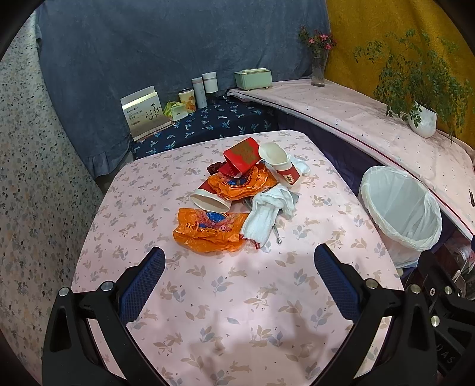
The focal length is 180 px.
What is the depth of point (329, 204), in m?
0.345
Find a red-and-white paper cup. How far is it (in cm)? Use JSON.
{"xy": [205, 197], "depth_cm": 36.2}
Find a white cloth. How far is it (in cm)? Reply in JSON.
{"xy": [258, 225], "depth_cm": 29.6}
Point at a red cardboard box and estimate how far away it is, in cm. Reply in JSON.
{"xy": [243, 156], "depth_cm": 34.9}
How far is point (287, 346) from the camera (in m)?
0.178
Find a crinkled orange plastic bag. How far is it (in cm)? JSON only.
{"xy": [205, 231], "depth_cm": 32.3}
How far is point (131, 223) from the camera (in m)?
0.377
